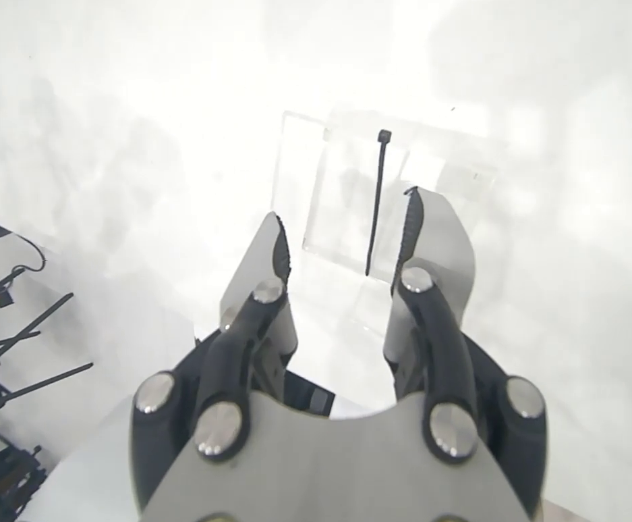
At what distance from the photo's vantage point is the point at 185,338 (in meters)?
1.623

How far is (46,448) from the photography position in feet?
12.026

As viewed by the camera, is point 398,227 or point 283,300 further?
point 398,227

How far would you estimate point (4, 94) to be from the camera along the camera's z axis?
0.290 meters

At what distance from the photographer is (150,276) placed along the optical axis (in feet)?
0.969

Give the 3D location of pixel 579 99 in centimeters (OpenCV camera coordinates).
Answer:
(11.3, -6.8, 11.0)

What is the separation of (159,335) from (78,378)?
1222 millimetres

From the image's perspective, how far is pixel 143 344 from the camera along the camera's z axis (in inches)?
72.16

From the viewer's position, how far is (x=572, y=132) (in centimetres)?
11.6

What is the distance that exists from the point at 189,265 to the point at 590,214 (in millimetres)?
269

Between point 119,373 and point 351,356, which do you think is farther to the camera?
point 119,373

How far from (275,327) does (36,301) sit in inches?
109.93

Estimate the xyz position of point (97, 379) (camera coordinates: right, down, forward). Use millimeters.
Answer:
(-1440, 768, 2302)

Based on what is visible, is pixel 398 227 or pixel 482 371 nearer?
pixel 482 371

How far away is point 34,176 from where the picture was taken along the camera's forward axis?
31.9 cm

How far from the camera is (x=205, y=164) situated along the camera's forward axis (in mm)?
216

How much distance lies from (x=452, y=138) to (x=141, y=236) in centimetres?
26.2
